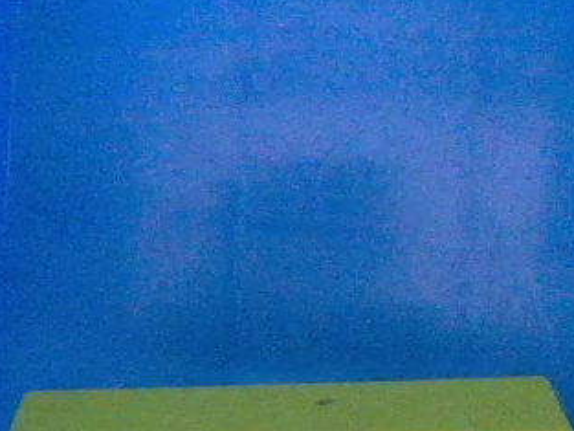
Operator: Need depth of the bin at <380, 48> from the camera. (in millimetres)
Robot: 128 mm
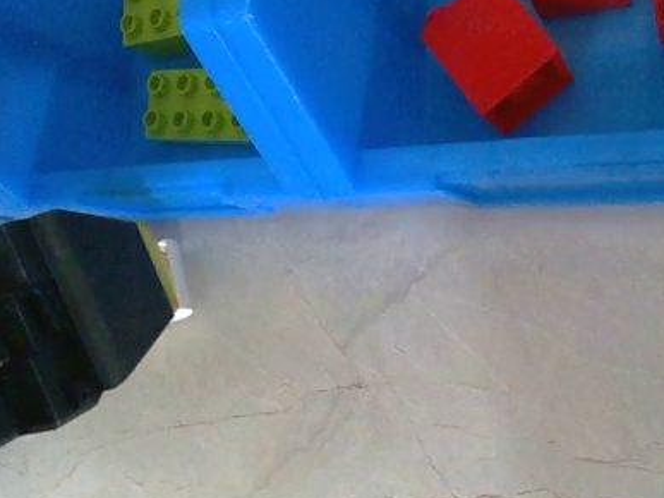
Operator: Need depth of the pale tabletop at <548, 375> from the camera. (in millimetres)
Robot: 236 mm
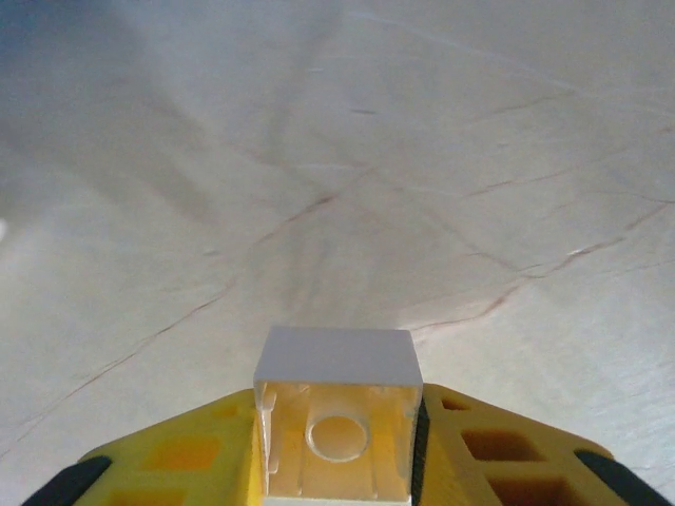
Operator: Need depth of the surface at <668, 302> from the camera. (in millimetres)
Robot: 107 mm
